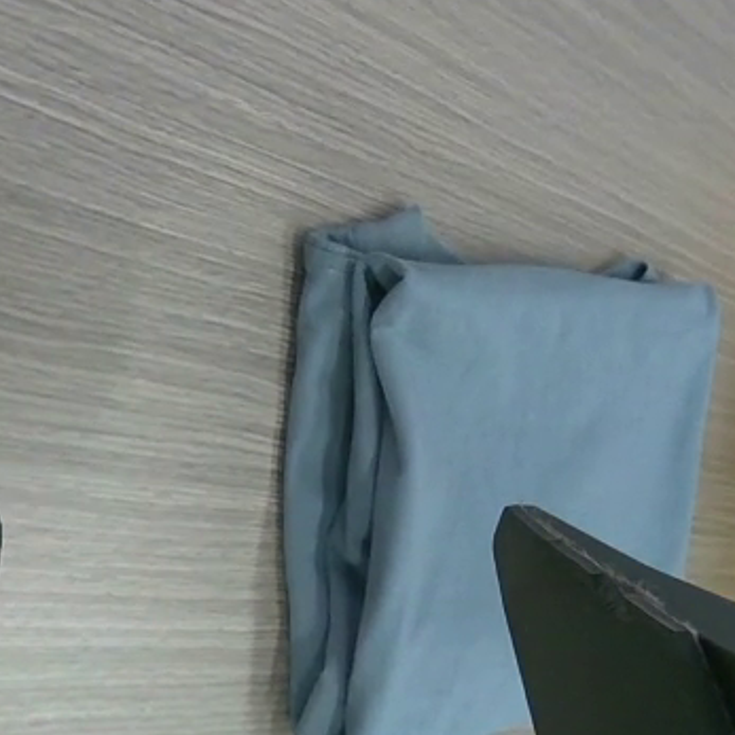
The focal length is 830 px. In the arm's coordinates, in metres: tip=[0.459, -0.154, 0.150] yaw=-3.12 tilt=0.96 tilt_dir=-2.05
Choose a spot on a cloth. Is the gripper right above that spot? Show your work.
Cloth: at (462, 390)
Spot straight below the gripper: (16, 449)
Error right in the picture ≈ 0.158 m
Error up in the picture ≈ 0.016 m
Picture right, in the arm's axes = (cos(yaw), sin(yaw)) = (cos(-3.12), sin(-3.12)) = (-1.000, -0.022)
Picture up, in the arm's axes = (-sin(yaw), cos(yaw)) = (0.022, -1.000)
Move = error right * picture right + error up * picture up = 0.158 * (-1.000, -0.022) + 0.016 * (0.022, -1.000) = (-0.158, -0.019) m
New position = tip + move = (0.459, -0.154) + (-0.158, -0.019) = (0.301, -0.173) m
Length of the move = sqrt((-0.158)^2 + (-0.019)^2) = 0.159 m
Lined up (within 0.02 m)? 0.159 >= 0.02, so no
